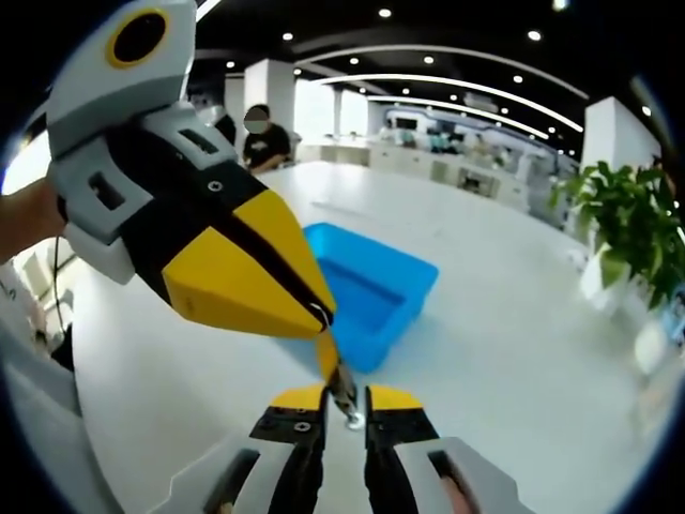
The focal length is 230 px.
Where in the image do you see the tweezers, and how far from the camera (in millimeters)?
[343, 388], 91 millimeters

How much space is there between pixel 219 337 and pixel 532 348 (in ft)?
1.16

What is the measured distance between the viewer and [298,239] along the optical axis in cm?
7.4

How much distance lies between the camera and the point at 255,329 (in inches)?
2.38

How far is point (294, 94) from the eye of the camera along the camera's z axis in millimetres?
3071

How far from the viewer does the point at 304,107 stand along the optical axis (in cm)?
352.7

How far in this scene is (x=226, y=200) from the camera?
6.3 cm

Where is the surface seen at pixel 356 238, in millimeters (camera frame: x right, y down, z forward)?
(14, -43, 271)

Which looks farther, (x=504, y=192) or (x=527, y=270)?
(x=504, y=192)

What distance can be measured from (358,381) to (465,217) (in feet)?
1.69

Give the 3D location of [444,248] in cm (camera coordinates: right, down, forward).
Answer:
(17.5, -4.4, 37.1)

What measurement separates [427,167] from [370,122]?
3514 mm

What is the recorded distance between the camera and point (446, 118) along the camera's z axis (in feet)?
12.31

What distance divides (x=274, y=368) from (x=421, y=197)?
2.019 feet

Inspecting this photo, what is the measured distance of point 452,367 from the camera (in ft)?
0.61

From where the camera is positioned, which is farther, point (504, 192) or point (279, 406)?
point (504, 192)

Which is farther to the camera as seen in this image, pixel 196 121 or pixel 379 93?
pixel 379 93

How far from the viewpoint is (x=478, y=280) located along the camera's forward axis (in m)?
0.30
